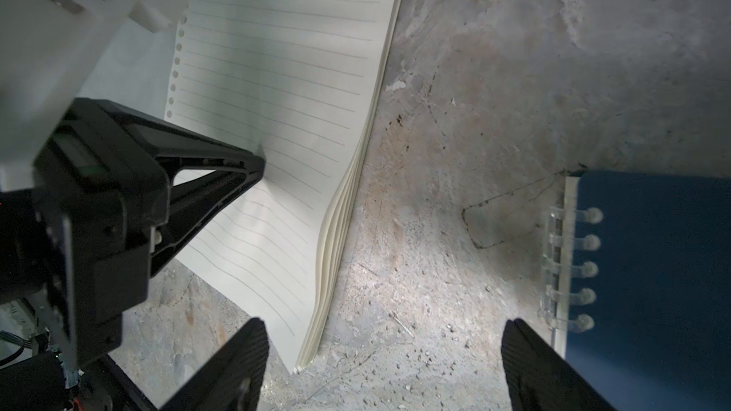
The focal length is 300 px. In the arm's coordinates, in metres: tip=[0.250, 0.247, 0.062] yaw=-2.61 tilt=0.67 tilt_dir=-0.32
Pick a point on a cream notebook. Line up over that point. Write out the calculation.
Cream notebook: pixel (285, 29)
Spot straight below the gripper: (436, 278)
Offset right in the picture ≈ -0.095 m
Offset up in the picture ≈ 0.132 m
Picture right, in the arm's axes = (cos(yaw), sin(yaw)) = (cos(-2.61), sin(-2.61)) = (-0.862, -0.507)
Picture up, in the arm's axes = (-sin(yaw), cos(yaw)) = (0.507, -0.862)
Move = offset right × picture right + offset up × picture up = -0.095 × (-0.862, -0.507) + 0.132 × (0.507, -0.862) = (0.149, -0.066) m
Target = tip + move = (0.250, 0.247) + (0.149, -0.066) = (0.399, 0.181) m
Distance to move = √(0.149² + (-0.066)²) = 0.163 m
Lined up before the move (within 0.02 m)? 0.163 ≥ 0.02, so no
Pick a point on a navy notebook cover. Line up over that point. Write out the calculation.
Navy notebook cover: pixel (688, 353)
Spot straight below the gripper: (436, 278)
Offset right in the picture ≈ 0.090 m
Offset up in the picture ≈ -0.010 m
Picture right, in the arm's axes = (cos(yaw), sin(yaw)) = (cos(-2.61), sin(-2.61)) = (-0.862, -0.507)
Picture up, in the arm's axes = (-sin(yaw), cos(yaw)) = (0.507, -0.862)
Move = offset right × picture right + offset up × picture up = 0.090 × (-0.862, -0.507) + (-0.010) × (0.507, -0.862) = (-0.083, -0.037) m
Target = tip + move = (0.250, 0.247) + (-0.083, -0.037) = (0.167, 0.210) m
Distance to move = √((-0.083)² + (-0.037)²) = 0.091 m
Lined up before the move (within 0.02 m)? 0.091 ≥ 0.02, so no
